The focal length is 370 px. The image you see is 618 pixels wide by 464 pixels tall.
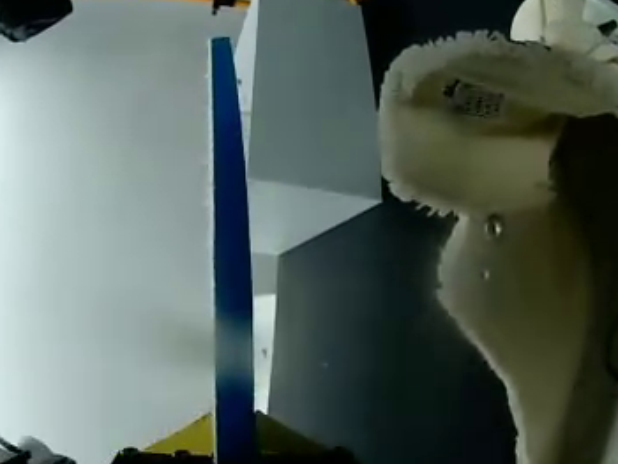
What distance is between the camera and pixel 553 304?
0.125 metres

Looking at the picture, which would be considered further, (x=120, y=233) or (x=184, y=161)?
(x=184, y=161)

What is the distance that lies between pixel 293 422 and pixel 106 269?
3.731 ft

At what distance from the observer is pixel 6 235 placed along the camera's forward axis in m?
1.201

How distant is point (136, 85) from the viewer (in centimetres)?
153.6

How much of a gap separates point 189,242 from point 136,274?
25.4 centimetres

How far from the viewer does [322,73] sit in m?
0.388

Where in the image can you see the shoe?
(574, 290)

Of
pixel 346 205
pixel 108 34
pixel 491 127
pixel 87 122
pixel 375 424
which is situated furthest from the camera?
pixel 108 34

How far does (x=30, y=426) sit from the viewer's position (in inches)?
42.00

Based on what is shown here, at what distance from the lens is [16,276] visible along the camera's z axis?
1187 mm

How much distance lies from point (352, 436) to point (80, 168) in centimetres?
152.5

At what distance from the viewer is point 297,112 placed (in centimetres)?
36.5

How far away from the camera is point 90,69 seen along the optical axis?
148.0 centimetres

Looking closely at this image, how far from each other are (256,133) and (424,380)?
26.3cm

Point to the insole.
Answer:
[232, 304]

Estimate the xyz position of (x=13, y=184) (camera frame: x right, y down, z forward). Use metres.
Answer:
(-1.267, -0.263, 1.252)

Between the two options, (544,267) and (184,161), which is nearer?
(544,267)

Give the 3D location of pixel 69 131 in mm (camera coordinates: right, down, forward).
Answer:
(-1039, -496, 1387)
